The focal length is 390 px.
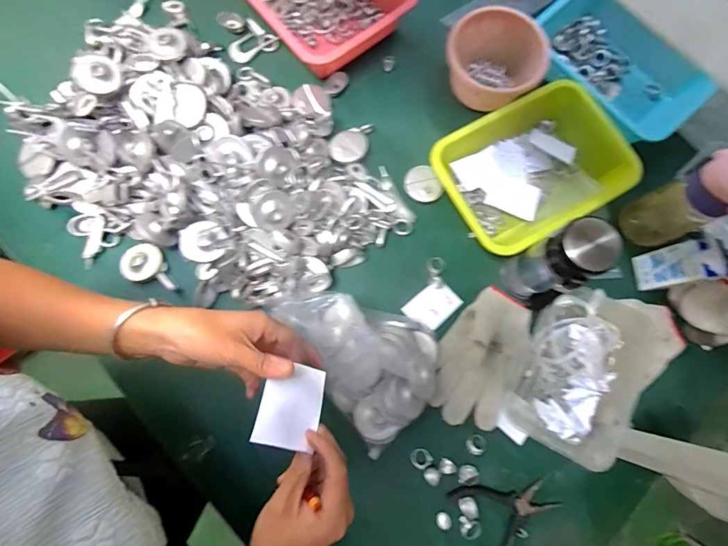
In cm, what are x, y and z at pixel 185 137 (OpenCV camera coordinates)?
(-24.1, -18.3, 53.1)

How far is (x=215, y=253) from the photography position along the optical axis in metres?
0.54

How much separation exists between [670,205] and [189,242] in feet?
2.18

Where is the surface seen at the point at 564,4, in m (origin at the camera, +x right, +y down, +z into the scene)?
(0.326, -0.436, 0.639)

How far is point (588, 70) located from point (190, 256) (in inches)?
28.11

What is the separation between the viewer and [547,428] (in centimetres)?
54.7

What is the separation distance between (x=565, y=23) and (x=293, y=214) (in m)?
0.57

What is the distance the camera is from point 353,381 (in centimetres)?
52.7

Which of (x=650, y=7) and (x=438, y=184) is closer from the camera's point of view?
(x=650, y=7)

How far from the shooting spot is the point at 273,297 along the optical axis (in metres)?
0.53

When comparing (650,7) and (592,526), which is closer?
(650,7)

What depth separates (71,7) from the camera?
0.73 m

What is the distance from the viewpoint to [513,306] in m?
0.59

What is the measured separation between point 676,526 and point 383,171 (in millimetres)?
1494

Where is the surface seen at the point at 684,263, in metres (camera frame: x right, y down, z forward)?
(0.435, -0.013, 0.534)

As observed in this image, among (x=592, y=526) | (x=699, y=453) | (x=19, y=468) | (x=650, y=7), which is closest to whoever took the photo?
(x=650, y=7)

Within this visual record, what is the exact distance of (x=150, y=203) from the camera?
582 mm

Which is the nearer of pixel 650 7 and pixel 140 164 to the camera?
pixel 650 7

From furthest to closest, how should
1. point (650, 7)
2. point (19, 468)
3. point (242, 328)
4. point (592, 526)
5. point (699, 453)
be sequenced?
1. point (592, 526)
2. point (699, 453)
3. point (242, 328)
4. point (19, 468)
5. point (650, 7)

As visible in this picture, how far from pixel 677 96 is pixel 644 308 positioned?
368 millimetres

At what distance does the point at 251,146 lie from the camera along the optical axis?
53.4 cm

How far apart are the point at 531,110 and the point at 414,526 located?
0.63 meters

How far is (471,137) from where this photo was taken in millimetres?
590
